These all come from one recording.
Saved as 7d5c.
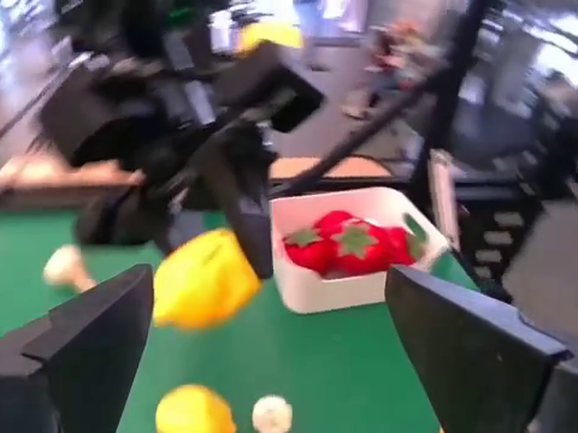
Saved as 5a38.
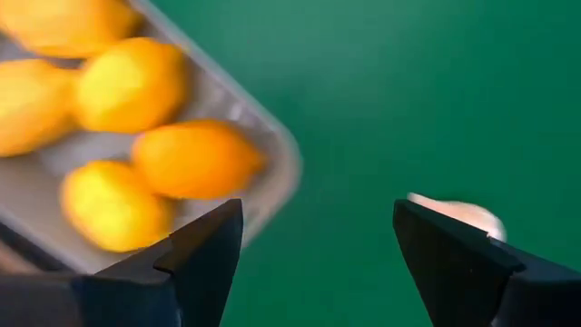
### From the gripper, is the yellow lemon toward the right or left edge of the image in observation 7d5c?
Left.

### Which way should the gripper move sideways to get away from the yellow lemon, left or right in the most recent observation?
Right.

